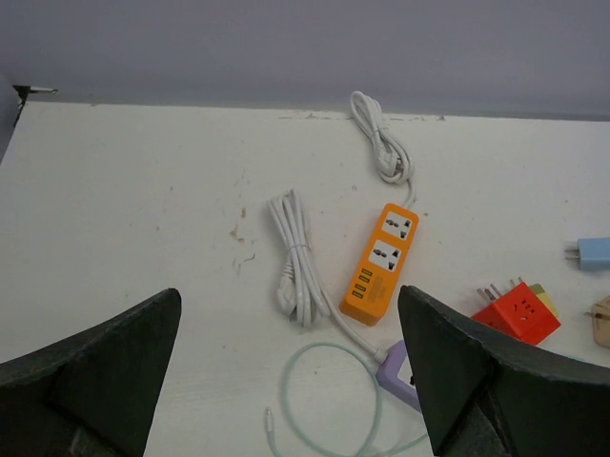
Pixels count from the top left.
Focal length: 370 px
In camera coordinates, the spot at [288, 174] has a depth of 532 mm.
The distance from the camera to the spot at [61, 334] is 381 mm.
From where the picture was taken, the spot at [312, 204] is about 511 mm away.
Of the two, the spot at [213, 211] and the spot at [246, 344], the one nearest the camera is the spot at [246, 344].
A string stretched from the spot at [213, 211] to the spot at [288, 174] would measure 120 mm.
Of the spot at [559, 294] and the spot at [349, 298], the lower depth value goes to the spot at [349, 298].
